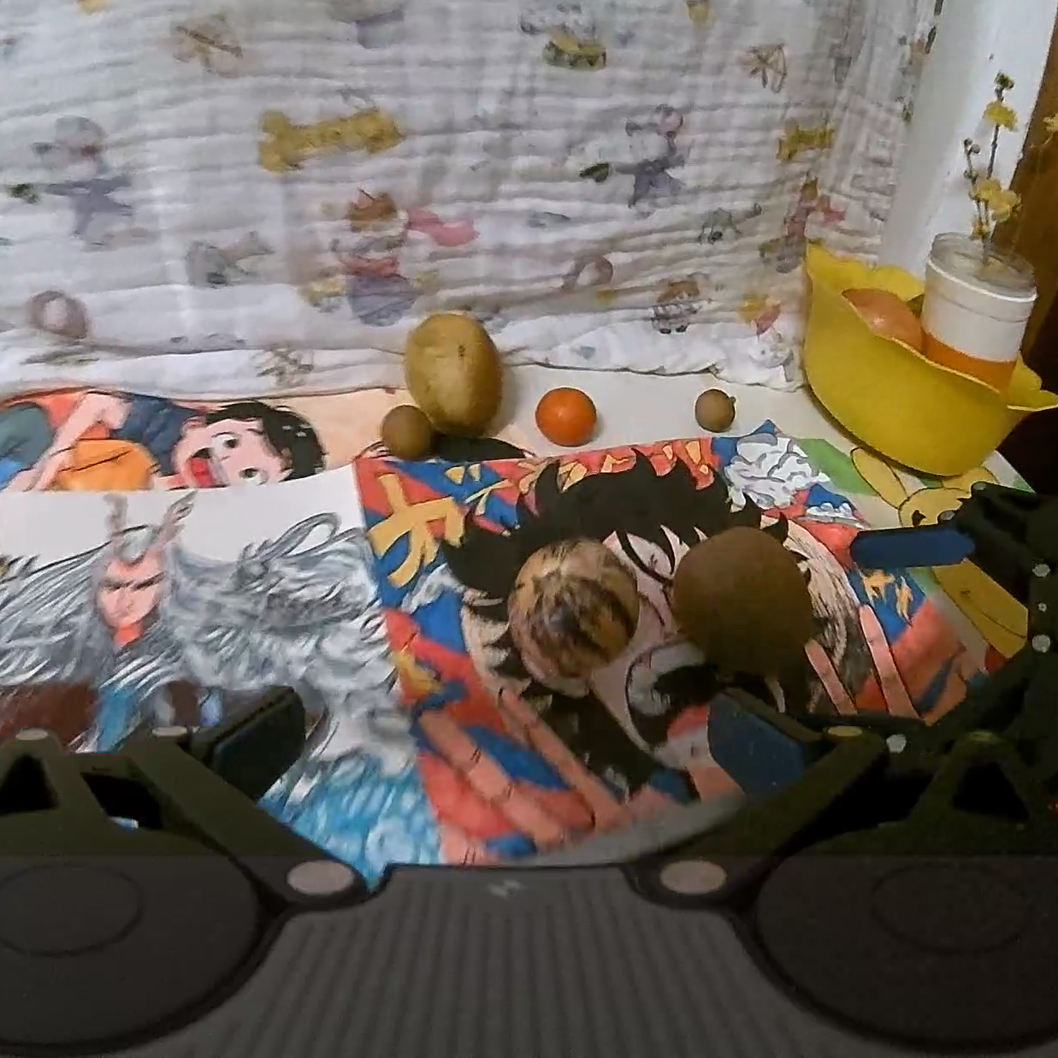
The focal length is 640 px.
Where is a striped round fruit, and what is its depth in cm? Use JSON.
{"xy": [573, 620], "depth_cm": 21.6}
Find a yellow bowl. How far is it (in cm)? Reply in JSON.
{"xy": [902, 408], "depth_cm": 35.2}
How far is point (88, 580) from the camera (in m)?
0.234
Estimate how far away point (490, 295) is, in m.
0.356
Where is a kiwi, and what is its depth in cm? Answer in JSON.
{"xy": [743, 611], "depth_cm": 24.2}
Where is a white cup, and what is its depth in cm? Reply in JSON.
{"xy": [978, 305], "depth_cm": 29.7}
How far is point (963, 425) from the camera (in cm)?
33.5
